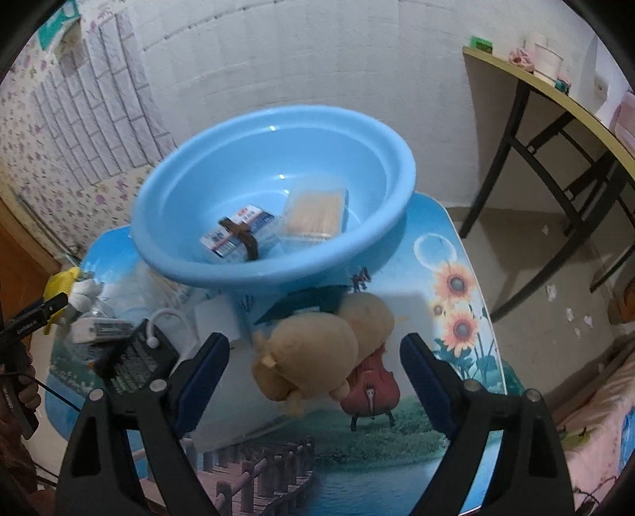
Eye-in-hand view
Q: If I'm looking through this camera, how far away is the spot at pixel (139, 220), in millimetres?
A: 158 millimetres
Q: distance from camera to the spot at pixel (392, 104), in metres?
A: 0.553 metres
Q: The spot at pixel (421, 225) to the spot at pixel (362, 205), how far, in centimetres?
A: 7.2 centimetres
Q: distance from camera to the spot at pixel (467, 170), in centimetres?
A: 72.4 centimetres
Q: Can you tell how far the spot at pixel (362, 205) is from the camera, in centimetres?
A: 24.6 centimetres
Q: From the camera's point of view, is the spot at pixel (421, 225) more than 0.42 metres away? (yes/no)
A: no
